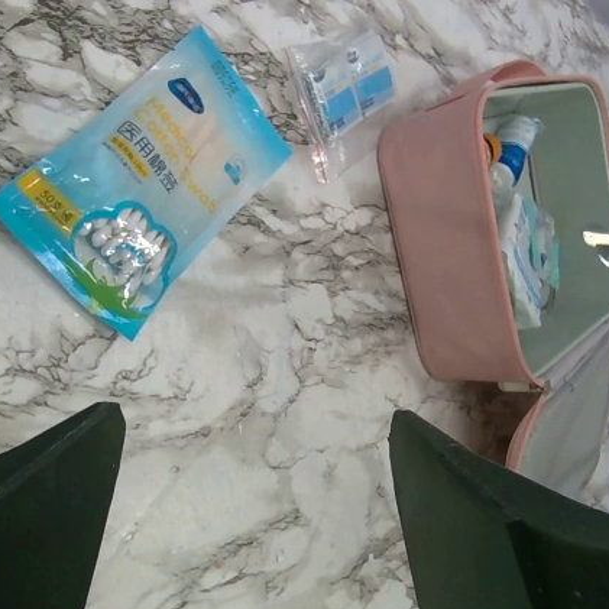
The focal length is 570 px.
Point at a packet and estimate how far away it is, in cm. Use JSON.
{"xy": [117, 210], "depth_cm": 28.9}
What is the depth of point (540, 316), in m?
0.501
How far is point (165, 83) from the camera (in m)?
0.313
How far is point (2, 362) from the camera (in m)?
0.267
